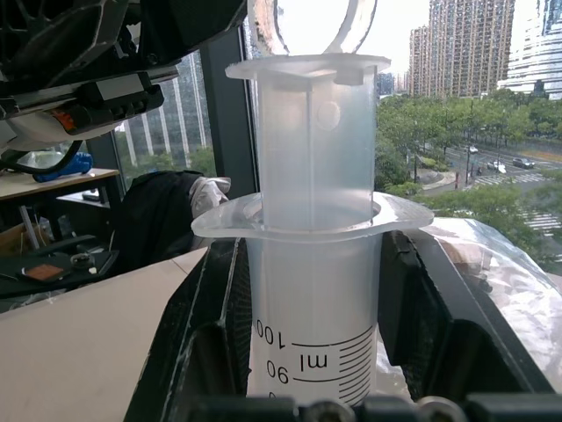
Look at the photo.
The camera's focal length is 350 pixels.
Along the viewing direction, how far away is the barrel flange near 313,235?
Approximately 7 centimeters.
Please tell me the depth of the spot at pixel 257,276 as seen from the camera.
Maybe 9 centimeters.
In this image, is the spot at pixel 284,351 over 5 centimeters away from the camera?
Yes
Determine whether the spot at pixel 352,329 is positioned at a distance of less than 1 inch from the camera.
No
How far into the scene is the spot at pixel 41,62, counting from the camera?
About 10 centimeters.
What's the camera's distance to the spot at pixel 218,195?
The camera is 109 centimeters from the spot at pixel 218,195.
